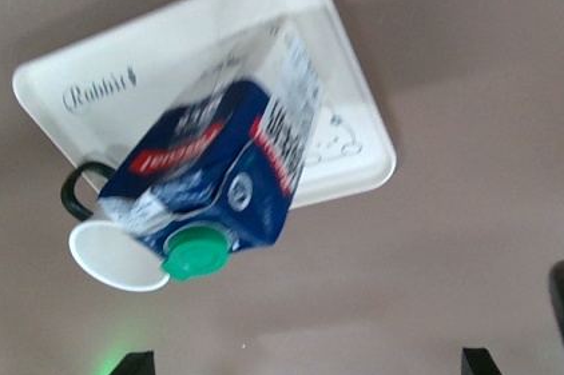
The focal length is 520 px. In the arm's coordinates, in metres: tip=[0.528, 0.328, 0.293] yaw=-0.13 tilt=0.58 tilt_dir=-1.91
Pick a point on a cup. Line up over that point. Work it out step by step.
Cup: pixel (116, 254)
Spot straight below the gripper: (376, 3)
Gap right in the picture ~ -0.245 m
Gap up in the picture ~ -0.240 m
Picture right, in the arm's axes = (cos(yaw), sin(yaw)) = (cos(-0.13), sin(-0.13)) = (0.992, -0.130)
Picture up, in the arm's axes = (-sin(yaw), cos(yaw)) = (0.130, 0.992)
Move = gap right * picture right + gap up * picture up = -0.245 * (0.992, -0.130) + (-0.240) * (0.130, 0.992) = (-0.274, -0.206) m
Goal = tip + move = (0.528, 0.328) + (-0.274, -0.206) = (0.254, 0.122) m
Length of the move = sqrt((-0.274)**2 + (-0.206)**2) = 0.343 m
Lined up to begin with (within 0.02 m)? 0.343 >= 0.02, so no
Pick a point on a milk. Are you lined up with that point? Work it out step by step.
Milk: pixel (214, 182)
Spot straight below the gripper: (376, 3)
Gap right in the picture ~ -0.065 m
Gap up in the picture ~ -0.017 m
Picture right, in the arm's axes = (cos(yaw), sin(yaw)) = (cos(-0.13), sin(-0.13)) = (0.992, -0.130)
Picture up, in the arm's axes = (-sin(yaw), cos(yaw)) = (0.130, 0.992)
Move = gap right * picture right + gap up * picture up = -0.065 * (0.992, -0.130) + (-0.017) * (0.130, 0.992) = (-0.067, -0.008) m
Goal = tip + move = (0.528, 0.328) + (-0.067, -0.008) = (0.461, 0.320) m
Length of the move = sqrt((-0.067)**2 + (-0.008)**2) = 0.067 m
Lined up (within 0.02 m)? 0.067 >= 0.02, so no
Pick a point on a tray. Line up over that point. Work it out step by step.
Tray: pixel (340, 59)
Spot straight below the gripper: (376, 3)
Gap right in the picture ~ -0.028 m
Gap up in the picture ~ -0.045 m
Picture right, in the arm's axes = (cos(yaw), sin(yaw)) = (cos(-0.13), sin(-0.13)) = (0.992, -0.130)
Picture up, in the arm's axes = (-sin(yaw), cos(yaw)) = (0.130, 0.992)
Move = gap right * picture right + gap up * picture up = -0.028 * (0.992, -0.130) + (-0.045) * (0.130, 0.992) = (-0.034, -0.041) m
Goal = tip + move = (0.528, 0.328) + (-0.034, -0.041) = (0.494, 0.287) m
Length of the move = sqrt((-0.034)**2 + (-0.041)**2) = 0.053 m
Lined up to begin with (within 0.02 m)? 0.053 >= 0.02, so no
